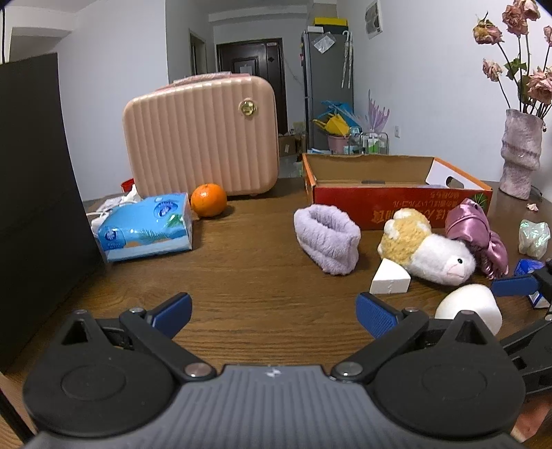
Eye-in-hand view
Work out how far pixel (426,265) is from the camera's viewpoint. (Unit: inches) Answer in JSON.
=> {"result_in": 9.5}
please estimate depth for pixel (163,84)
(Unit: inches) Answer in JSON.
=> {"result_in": 85.7}
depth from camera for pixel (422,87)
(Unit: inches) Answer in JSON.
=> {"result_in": 48.3}
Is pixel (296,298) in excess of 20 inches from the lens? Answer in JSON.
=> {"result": false}
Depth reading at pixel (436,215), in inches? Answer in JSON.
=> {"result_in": 13.9}
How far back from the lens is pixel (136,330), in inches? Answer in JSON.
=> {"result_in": 3.0}
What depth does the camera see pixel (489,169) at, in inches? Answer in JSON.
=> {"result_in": 31.5}
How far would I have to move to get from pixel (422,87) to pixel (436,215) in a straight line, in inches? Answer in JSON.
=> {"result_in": 55.0}
